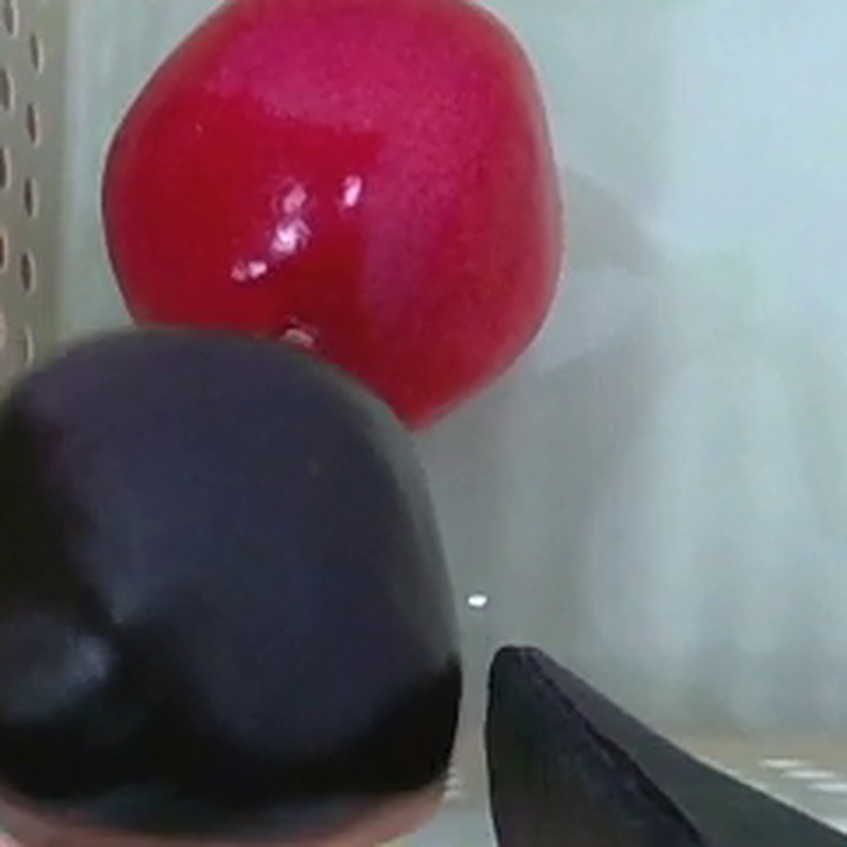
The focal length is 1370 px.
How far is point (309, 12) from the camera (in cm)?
21.0
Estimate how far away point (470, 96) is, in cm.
20.5
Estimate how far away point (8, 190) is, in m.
0.249
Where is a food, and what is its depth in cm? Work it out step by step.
Pixel: (330, 180)
Opposite edges: (137, 95), (559, 257)
Span in the image = sqrt((559 - 137)^2 + (257 - 95)^2) = 452 px
True span ≈ 7.3 cm
Distance = focal length * true span / span in the image = 1370 * 7.3 / 452 = 22.1 cm
